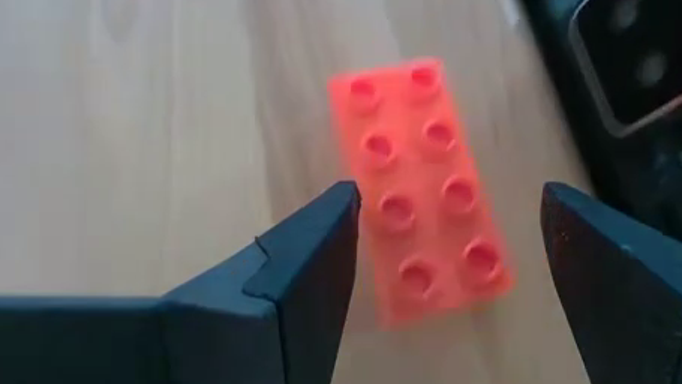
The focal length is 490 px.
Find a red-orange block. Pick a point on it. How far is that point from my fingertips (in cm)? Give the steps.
Where the fingertips would meet: pixel (447, 211), depth ≈ 11.0 cm
Red-orange block: pixel (418, 192), depth ≈ 12.9 cm
Forward = object depth - fingertip depth = 12.9 - 11.0 = 1.9 cm
Right of the fingertips ≈ -0.6 cm
Down from the fingertips ≈ -0.2 cm
Straight-line distance = √(forward² + right² + down²) = √(1.9² + (-0.6)² + (-0.2)²) = 2.0 cm
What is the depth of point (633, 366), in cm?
7.1
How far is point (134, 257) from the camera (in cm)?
12.9
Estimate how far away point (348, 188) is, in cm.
10.2
